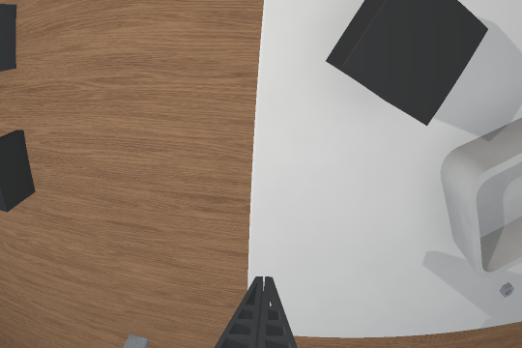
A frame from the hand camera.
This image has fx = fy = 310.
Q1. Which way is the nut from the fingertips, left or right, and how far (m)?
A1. Compared with the fingertips, the nut sits off to the side by 0.276 meters to the right.

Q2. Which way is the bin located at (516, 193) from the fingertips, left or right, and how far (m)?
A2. Compared with the fingertips, the bin sits off to the side by 0.237 meters to the right.

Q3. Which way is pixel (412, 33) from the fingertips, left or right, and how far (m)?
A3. Compared with the fingertips, pixel (412, 33) sits off to the side by 0.071 meters to the right.

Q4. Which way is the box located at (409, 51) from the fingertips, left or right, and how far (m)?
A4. Compared with the fingertips, the box sits off to the side by 0.070 meters to the right.

